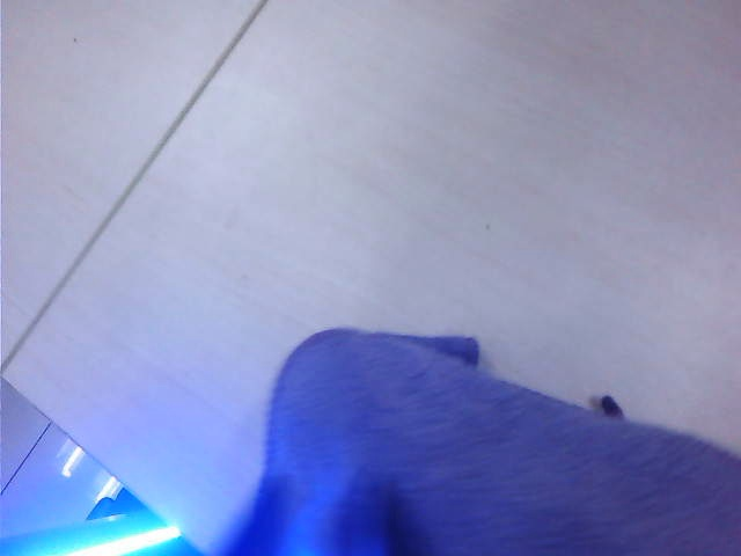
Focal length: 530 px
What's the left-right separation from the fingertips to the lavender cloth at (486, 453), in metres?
0.047 metres to the right
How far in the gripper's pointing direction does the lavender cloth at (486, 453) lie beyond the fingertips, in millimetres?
66 millimetres
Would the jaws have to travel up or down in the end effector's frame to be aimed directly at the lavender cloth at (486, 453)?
down
